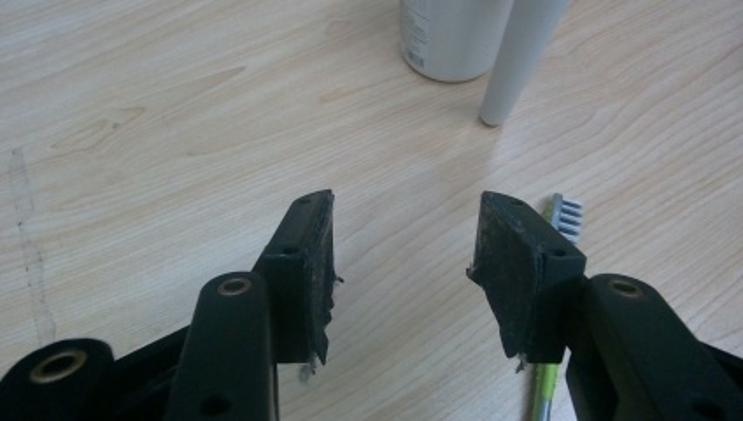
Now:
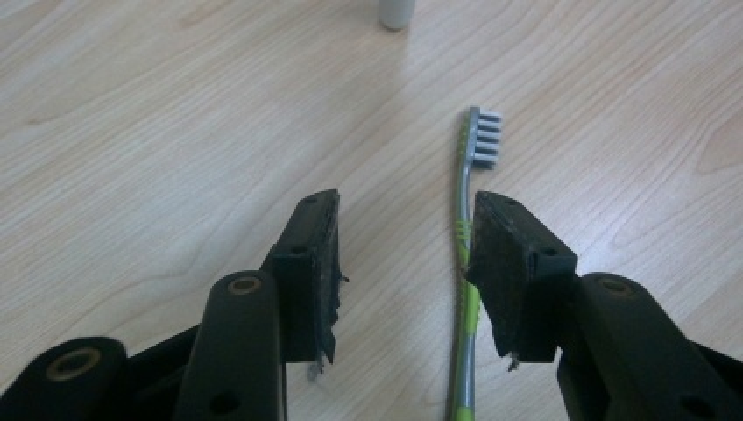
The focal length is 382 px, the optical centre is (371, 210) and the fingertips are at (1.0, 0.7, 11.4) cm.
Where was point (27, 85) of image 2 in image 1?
[194, 127]
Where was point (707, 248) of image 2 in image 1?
out of view
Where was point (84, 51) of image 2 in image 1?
[243, 109]
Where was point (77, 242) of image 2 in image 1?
[198, 252]
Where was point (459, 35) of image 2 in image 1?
[545, 138]
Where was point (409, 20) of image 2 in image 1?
[503, 120]
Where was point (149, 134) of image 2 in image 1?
[278, 175]
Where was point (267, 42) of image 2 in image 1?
[384, 122]
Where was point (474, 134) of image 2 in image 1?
[557, 215]
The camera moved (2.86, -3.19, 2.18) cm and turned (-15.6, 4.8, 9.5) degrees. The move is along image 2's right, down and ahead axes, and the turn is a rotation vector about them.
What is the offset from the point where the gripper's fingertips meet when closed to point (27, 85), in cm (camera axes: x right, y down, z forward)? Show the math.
Match in image 1: (194, 127)
Lens distortion: small
With the camera's turn undone = (194, 127) rotated by (15.6, -4.8, -9.5) degrees = (111, 41)
Parallax in x = 111 - 27 = 84 px
Pixels from centre = 111 - 371 = -260 px
Depth = (focal length * move right - pixels from centre * move ahead) / parallax = (382 * 2.86 - (-260) * 2.18) / 84 = (1092.52 - (-566.8)) / 84 = 1659.32 / 84 = 19.8 cm
Right of the camera: about -18.0 cm
Down from the camera: about -6.6 cm
Offset = (right, down, depth) - fingertips = (-18.0, -6.6, 19.8) - (1.0, 0.7, 11.4) = (-19.0, -7.3, 8.4) cm
Between the fingers? no
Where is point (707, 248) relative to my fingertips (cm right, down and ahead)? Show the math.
Match in image 1: out of view, so can't triangulate
Depth: about 18.4 cm
Right of the camera: about 16.4 cm
Down from the camera: about 1.8 cm
Offset = (right, down, depth) - fingertips = (16.4, 1.8, 18.4) - (1.0, 0.7, 11.4) = (15.4, 1.1, 7.0) cm
Between the fingers? no
